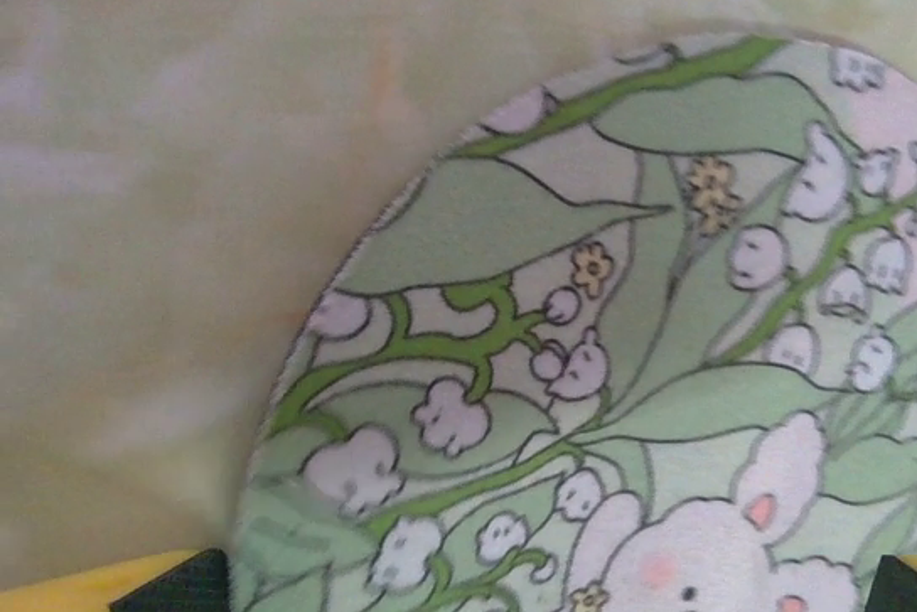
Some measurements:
the coaster at (695, 343) left or right of hand: right
up-down alignment to the coaster at (695, 343), tool frame: up: 1.7 cm
axial distance tip to the coaster at (695, 343): 2.9 cm
